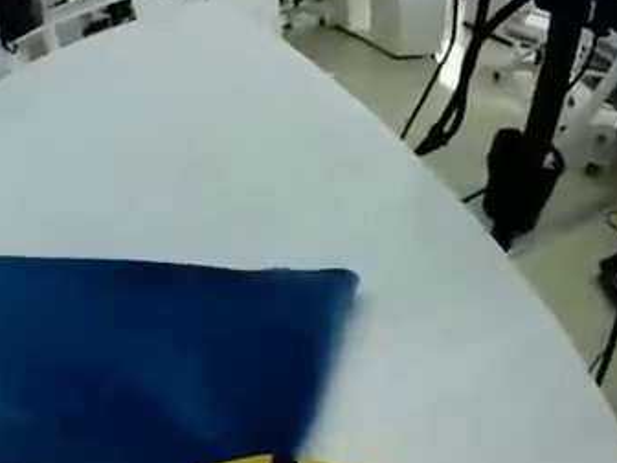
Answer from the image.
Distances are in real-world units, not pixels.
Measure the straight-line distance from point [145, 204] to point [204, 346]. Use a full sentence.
The direct distance between point [145, 204] and point [204, 346] works out to 12.4 cm.
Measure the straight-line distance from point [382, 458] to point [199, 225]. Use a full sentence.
The direct distance between point [382, 458] and point [199, 225] works out to 15.8 cm.
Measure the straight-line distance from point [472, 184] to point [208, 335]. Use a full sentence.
The direct distance between point [472, 184] and point [208, 335] works out to 159.2 cm.
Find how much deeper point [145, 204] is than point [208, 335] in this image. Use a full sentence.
Relative to point [208, 335], point [145, 204] is further back by 8.0 cm.
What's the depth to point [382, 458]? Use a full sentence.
Looking through the camera, point [382, 458] is about 12.1 cm away.
